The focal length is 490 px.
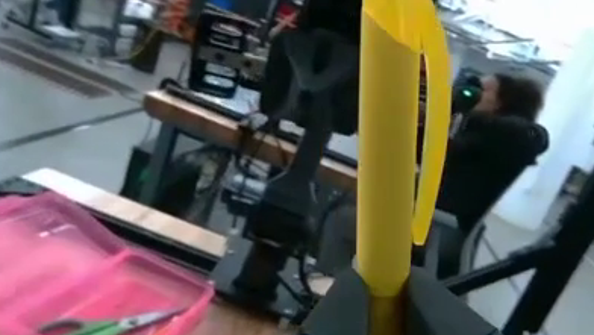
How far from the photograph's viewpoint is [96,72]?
5.35m

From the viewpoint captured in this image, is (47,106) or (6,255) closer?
(6,255)

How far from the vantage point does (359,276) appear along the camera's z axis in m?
0.10

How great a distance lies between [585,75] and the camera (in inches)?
184.46

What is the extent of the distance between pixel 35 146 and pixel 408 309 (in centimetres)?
345.2

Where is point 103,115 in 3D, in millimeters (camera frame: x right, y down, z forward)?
(-1532, -402, 4116)

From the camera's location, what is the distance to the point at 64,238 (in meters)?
0.64

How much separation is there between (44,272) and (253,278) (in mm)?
245

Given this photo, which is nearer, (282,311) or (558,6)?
(282,311)

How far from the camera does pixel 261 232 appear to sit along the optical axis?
0.64 meters

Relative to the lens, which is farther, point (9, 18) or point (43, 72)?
point (9, 18)

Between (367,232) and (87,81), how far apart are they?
5.25 metres

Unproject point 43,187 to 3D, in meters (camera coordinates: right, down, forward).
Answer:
(-0.371, 0.031, 0.753)

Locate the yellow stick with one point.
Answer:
(379, 331)

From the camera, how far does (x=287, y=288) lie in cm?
67.3

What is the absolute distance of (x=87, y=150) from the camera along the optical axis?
3.34m

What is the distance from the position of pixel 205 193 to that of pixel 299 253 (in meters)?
2.02

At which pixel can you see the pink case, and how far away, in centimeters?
(5,259), 55.3 centimeters

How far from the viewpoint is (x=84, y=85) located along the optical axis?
4.71m
